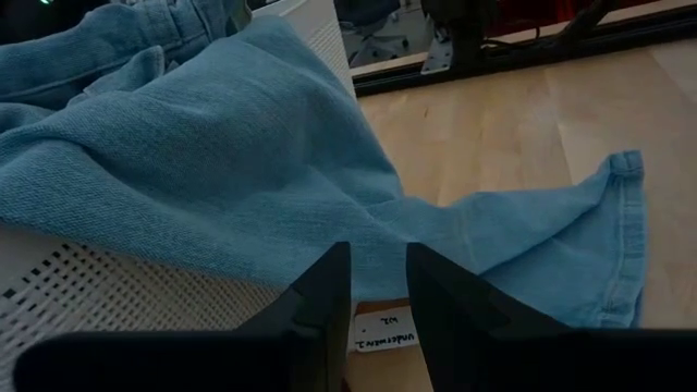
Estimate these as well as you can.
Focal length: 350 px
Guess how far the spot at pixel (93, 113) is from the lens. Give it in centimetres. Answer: 11.7 cm
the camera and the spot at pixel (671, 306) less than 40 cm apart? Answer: yes
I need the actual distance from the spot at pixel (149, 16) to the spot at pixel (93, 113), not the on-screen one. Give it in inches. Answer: 4.0 in
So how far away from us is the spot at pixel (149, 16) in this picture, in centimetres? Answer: 18.8 cm
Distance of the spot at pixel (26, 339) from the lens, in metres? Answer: 0.119 m
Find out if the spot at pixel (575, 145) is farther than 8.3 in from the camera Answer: yes
